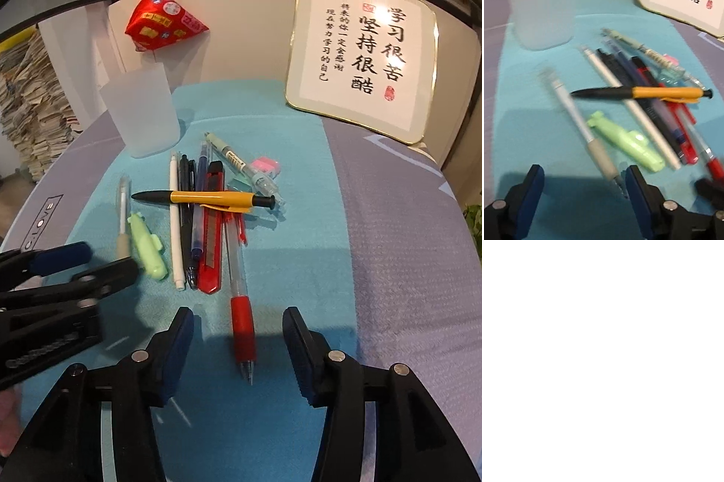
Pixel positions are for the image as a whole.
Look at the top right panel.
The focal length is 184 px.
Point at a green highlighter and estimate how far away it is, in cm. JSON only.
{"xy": [624, 143], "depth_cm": 13.0}
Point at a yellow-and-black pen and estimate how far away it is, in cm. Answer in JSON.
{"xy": [661, 92], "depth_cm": 14.6}
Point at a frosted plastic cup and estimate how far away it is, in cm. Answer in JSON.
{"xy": [542, 5], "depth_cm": 14.0}
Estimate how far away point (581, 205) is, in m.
0.115
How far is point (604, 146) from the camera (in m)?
0.138
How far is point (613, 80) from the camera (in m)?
0.164
